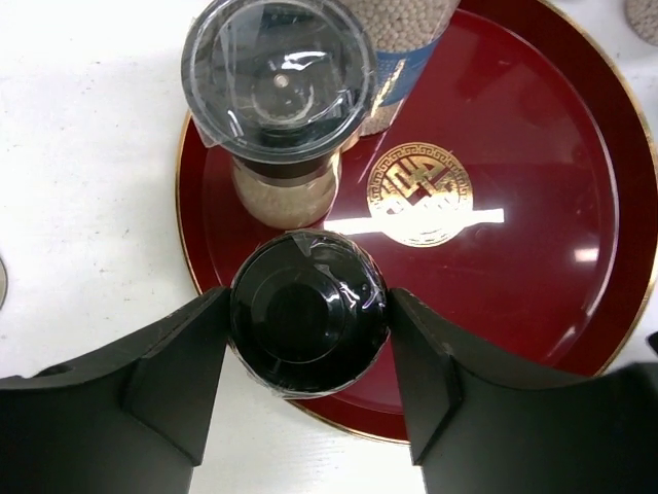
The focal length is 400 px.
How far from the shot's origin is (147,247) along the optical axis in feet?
0.821

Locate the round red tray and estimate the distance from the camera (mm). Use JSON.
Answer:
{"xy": [535, 206], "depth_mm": 270}

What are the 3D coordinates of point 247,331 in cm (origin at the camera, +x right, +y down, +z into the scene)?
(-2.4, 2.6, 13.1)

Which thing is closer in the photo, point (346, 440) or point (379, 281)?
point (379, 281)

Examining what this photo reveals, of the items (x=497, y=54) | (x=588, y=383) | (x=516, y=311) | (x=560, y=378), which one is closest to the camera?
(x=588, y=383)

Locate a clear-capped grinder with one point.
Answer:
(278, 93)

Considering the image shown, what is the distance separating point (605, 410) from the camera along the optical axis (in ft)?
0.132

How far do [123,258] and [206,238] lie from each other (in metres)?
0.054

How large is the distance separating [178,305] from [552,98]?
290 millimetres

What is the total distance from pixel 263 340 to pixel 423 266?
157mm

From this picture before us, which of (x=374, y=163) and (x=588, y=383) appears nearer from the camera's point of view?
(x=588, y=383)

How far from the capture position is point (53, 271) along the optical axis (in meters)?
0.244

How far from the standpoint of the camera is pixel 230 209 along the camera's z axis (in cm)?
25.4

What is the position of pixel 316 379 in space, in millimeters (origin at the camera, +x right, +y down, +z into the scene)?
(-2, 40, 128)

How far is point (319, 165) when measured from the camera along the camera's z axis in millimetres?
143

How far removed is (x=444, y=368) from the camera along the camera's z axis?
0.268 feet

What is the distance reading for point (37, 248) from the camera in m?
0.245

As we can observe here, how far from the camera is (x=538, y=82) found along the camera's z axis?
11.04 inches

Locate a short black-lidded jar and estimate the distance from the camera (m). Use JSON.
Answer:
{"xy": [308, 324], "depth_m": 0.126}

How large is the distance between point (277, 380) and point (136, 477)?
0.181 ft
